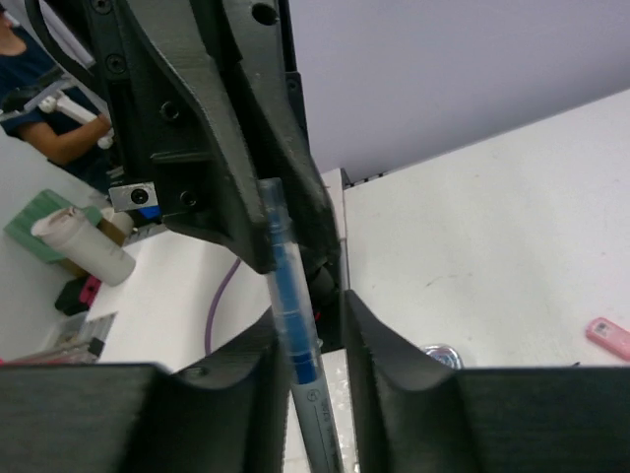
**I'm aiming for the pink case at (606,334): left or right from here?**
Right.

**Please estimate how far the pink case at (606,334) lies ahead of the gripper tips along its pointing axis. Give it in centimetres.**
9.7 cm.

